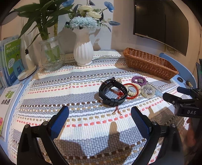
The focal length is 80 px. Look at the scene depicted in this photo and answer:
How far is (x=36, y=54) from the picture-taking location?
13.45 inches

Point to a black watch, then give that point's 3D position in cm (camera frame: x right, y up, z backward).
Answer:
[112,92], at (3.4, -2.2, -21.5)

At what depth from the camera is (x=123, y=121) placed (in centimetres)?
14.5

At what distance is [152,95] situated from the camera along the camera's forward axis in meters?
0.194

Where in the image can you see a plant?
[43, 30]

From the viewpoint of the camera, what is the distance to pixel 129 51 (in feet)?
1.342

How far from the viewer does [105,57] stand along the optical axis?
414 mm

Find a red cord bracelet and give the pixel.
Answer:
(132, 90)

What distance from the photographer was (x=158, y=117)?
0.141 meters

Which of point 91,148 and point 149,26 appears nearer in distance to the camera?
point 91,148

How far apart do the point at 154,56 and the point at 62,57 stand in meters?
0.516

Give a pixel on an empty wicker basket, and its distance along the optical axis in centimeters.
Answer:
(150,63), 25.1 centimeters

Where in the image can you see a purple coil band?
[139,80]

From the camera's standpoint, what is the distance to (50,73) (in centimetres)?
29.9

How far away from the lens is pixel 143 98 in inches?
7.67

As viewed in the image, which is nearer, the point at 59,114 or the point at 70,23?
the point at 59,114

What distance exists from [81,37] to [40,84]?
0.812 feet

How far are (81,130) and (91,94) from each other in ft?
0.334

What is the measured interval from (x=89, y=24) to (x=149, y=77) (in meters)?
0.315

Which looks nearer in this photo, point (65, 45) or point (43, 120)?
point (43, 120)

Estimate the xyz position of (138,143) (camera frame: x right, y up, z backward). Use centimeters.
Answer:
(7.3, -11.3, -10.2)

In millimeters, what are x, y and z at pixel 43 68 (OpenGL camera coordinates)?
(-320, 87, -342)
